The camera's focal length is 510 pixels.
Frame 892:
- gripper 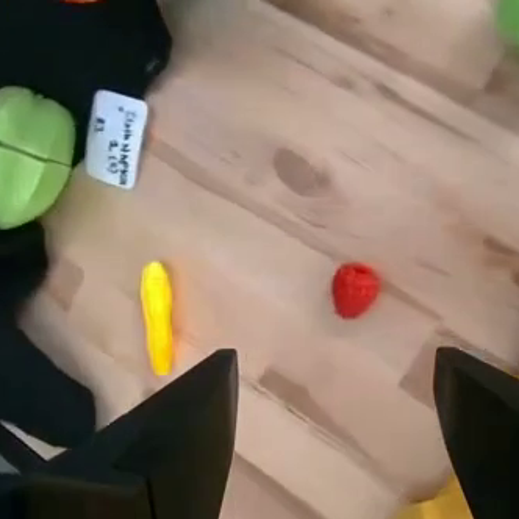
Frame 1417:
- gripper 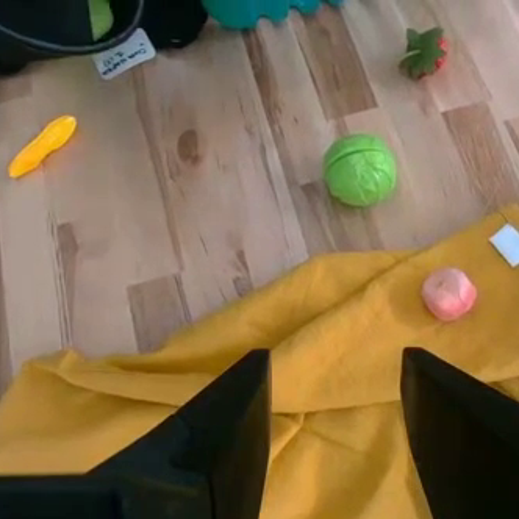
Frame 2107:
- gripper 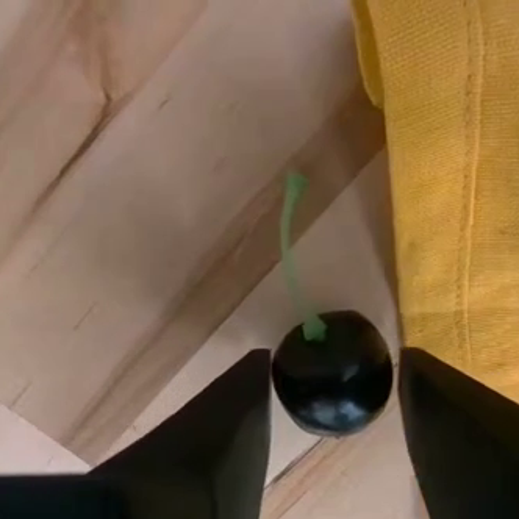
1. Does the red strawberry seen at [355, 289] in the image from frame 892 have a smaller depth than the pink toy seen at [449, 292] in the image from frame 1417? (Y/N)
Y
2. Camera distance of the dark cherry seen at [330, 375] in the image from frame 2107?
9.8 cm
